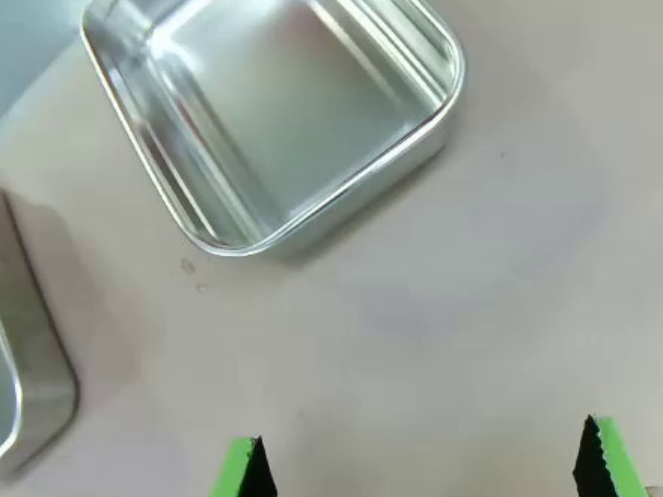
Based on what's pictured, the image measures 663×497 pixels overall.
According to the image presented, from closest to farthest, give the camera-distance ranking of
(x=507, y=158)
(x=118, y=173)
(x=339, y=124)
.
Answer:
(x=507, y=158) < (x=339, y=124) < (x=118, y=173)

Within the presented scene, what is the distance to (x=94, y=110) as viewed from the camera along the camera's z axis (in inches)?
11.93

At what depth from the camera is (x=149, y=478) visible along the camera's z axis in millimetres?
256

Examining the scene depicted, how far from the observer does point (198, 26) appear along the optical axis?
286 millimetres

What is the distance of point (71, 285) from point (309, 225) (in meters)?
0.162

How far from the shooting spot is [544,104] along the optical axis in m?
0.235

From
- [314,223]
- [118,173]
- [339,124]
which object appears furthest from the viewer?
[118,173]

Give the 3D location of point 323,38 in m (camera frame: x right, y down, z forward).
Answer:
(-0.006, -0.108, 0.267)

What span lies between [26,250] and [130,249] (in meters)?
0.082

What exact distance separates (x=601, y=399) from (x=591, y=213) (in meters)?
0.082

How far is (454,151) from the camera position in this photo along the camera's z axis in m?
0.243

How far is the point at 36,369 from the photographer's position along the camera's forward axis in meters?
0.243

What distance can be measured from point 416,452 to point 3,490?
26.6cm

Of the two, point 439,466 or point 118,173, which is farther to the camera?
point 118,173

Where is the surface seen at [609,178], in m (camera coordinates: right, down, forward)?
(0.123, -0.033, 0.222)

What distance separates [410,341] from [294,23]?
17.3 centimetres

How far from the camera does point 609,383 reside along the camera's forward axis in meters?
0.207

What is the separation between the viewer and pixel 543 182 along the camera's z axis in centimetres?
22.9

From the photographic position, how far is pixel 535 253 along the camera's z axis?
8.87 inches

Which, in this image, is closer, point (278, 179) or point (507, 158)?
point (507, 158)

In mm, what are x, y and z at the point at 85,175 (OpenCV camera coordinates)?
(-144, -44, 296)

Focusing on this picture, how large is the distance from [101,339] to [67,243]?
0.061 m
